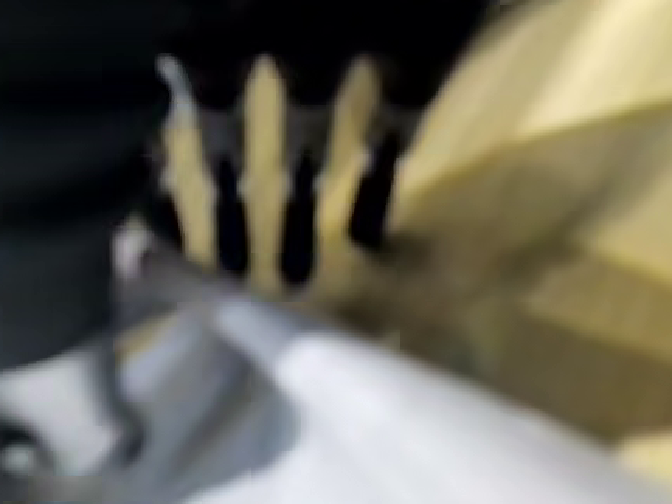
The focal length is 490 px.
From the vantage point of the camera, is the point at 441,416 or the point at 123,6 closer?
the point at 123,6

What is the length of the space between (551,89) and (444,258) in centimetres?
5.8

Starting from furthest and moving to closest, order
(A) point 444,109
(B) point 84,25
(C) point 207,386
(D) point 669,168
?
(A) point 444,109 → (C) point 207,386 → (D) point 669,168 → (B) point 84,25

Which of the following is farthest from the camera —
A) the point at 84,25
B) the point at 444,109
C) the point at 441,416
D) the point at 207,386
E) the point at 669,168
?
the point at 444,109

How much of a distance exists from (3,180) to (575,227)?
95 mm

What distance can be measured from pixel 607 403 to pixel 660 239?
2.9 cm

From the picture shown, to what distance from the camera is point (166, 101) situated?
0.068 m

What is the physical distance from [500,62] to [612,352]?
5.07 inches

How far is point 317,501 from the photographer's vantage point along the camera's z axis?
79 millimetres

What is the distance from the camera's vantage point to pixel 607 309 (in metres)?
0.080

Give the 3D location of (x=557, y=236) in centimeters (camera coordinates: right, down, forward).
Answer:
(4.1, -0.2, 9.9)

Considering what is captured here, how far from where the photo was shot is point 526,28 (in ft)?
0.599

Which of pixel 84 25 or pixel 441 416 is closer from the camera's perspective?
pixel 84 25

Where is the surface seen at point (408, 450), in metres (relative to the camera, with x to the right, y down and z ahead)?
(0.011, 0.029, 0.072)

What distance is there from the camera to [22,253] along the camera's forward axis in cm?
6.8

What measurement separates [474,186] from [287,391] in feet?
0.235

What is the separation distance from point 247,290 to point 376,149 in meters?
0.042

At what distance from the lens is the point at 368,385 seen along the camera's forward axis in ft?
0.263

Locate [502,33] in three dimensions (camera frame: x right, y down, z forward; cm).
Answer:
(5.9, -7.8, 19.6)

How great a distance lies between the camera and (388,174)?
0.116 metres

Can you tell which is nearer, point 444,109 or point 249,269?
point 249,269

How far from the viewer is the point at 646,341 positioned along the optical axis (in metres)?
0.073

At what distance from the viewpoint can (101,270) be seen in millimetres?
83
